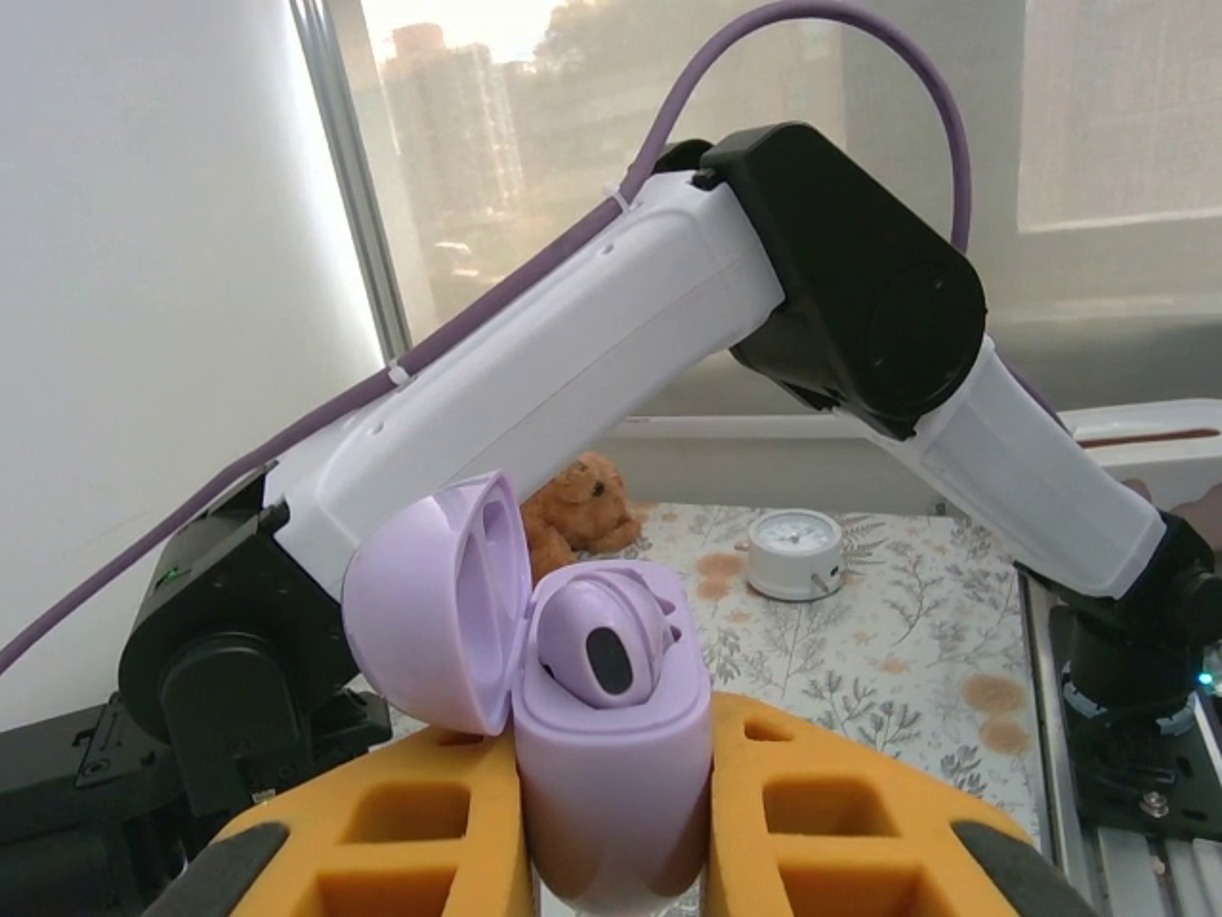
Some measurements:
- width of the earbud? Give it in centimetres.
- 1.3 centimeters.
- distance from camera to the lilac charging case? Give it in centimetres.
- 7.0 centimeters.
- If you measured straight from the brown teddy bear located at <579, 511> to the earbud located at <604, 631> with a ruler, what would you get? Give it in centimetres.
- 68.2 centimeters.
